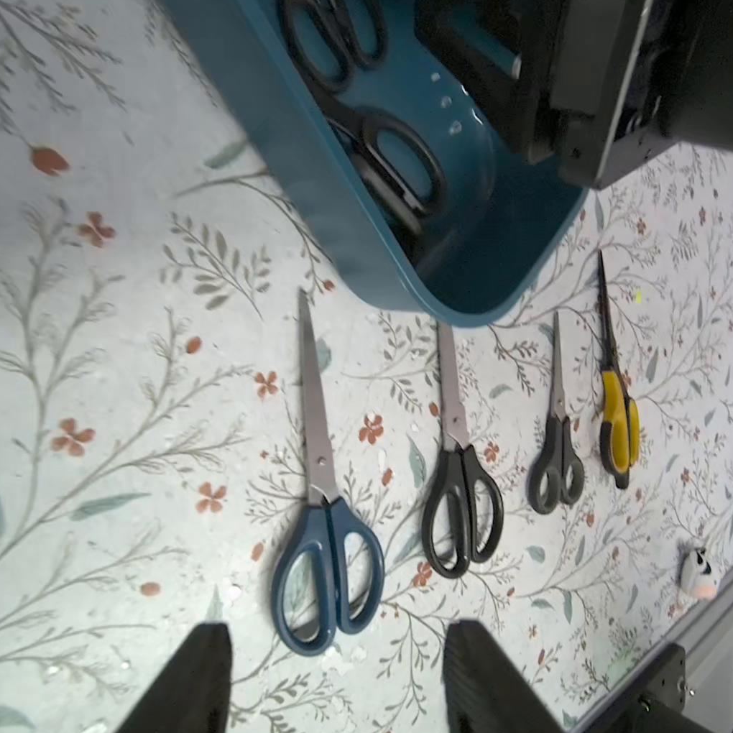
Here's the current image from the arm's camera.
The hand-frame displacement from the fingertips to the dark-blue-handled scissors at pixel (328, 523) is 11 millimeters to the left, 79 millimeters down and 117 millimeters forward.
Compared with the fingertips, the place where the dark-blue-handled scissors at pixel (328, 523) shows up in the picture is higher.
